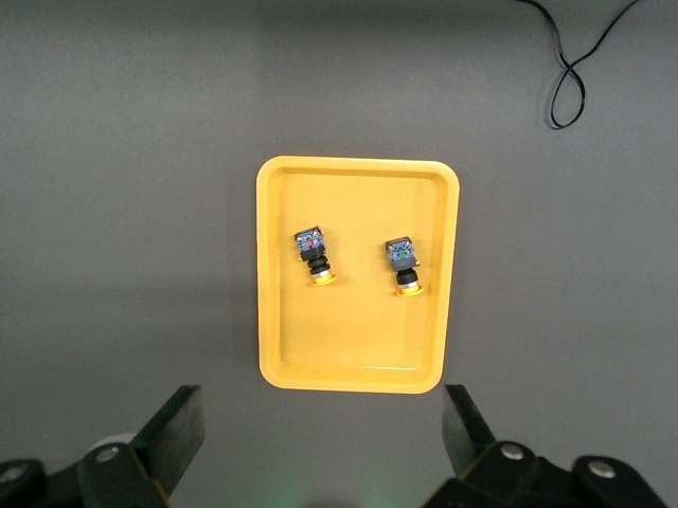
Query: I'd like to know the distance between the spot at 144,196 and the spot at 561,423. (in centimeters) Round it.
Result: 71 cm
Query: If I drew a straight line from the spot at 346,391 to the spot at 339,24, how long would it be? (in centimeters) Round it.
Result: 52 cm
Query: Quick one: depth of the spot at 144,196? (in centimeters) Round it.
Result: 58 cm
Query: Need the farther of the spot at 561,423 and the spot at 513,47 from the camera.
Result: the spot at 561,423
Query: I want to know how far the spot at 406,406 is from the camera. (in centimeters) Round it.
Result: 64 cm
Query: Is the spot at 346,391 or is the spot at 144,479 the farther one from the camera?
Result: the spot at 346,391
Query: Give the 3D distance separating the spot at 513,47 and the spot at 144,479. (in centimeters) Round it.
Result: 59 cm
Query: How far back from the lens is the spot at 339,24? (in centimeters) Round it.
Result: 52 cm
